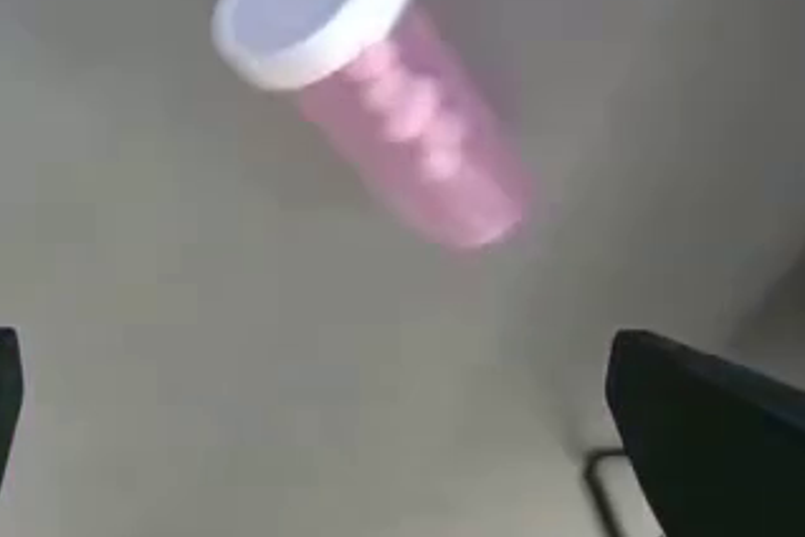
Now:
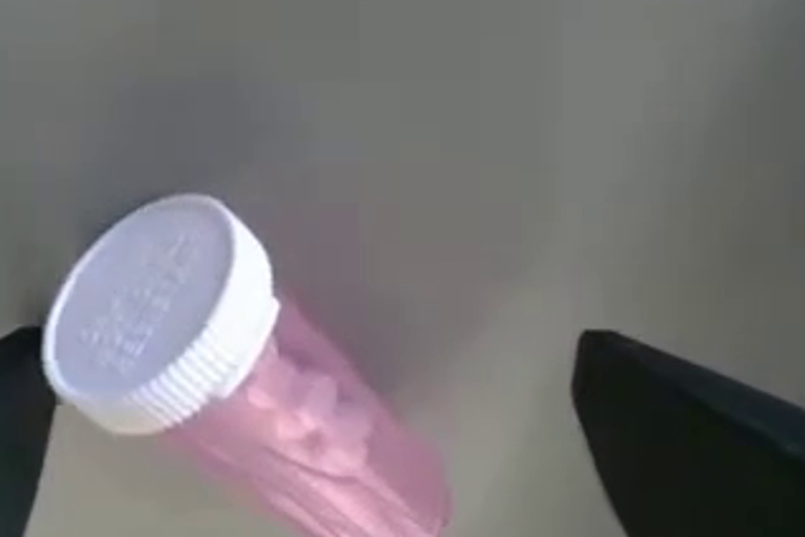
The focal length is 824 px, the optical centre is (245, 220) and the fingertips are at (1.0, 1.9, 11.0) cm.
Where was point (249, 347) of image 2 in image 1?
[376, 28]
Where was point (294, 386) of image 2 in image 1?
[406, 90]
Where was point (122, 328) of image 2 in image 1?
[283, 3]
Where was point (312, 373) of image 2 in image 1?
[423, 77]
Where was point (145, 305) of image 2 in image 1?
out of view
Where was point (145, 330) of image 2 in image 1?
[298, 7]
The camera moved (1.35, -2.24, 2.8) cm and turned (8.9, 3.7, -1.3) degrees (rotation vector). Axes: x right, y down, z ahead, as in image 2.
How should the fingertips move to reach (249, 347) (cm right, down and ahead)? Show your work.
Same point in image 1: (376, 28)
Lens distortion: small
Corrected for the turn = (376, 28) rotated by (-8.9, -3.7, 1.3) degrees = (322, 163)
Disparity in y = 163 − 347 = -184 px
Pixels from centre = 163 − 220 = -57 px
Depth = (focal length × move down − pixels from centre × move ahead) ÷ disparity = (824 × (-2.24) − (-57) × 2.8) ÷ (-184) = (-1845.76 − (-159.6)) ÷ (-184) = -1686.16 ÷ (-184) = 9.2 cm
Right of the camera = (x − centre x) × depth ÷ focal length = (249 − 245) × 9.2 ÷ 824 = 0.0 cm
Down from the camera = (y − centre y) × depth ÷ focal length = (347 − 220) × 9.2 ÷ 824 = 1.4 cm
From the fingertips = (right, down, depth) − fingertips = (0.0, 1.4, 9.2) − (1.0, 1.9, 11.0) = (-1.0, -0.5, -1.8) cm
If I closed now, would that point be between the fingertips? maybe
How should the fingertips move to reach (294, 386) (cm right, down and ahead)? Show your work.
Same point in image 1: (406, 90)
Lens distortion: small
Corrected for the turn = (406, 90) rotated by (-8.9, -3.7, 1.3) degrees = (351, 223)
Disparity in y = 223 − 386 = -163 px
Pixels from centre = 223 − 220 = 3 px
Depth = (focal length × move down − pixels from centre × move ahead) ÷ disparity = (824 × (-2.24) − 3 × 2.8) ÷ (-163) = (-1845.76 − 8.4) ÷ (-163) = -1854.16 ÷ (-163) = 11.4 cm
Right of the camera = (x − centre x) × depth ÷ focal length = (294 − 245) × 11.4 ÷ 824 = 0.7 cm
Down from the camera = (y − centre y) × depth ÷ focal length = (386 − 220) × 11.4 ÷ 824 = 2.3 cm
From the fingertips = (right, down, depth) − fingertips = (0.7, 2.3, 11.4) − (1.0, 1.9, 11.0) = (-0.3, 0.4, 0.4) cm
If I closed now, would that point be between the fingertips? yes
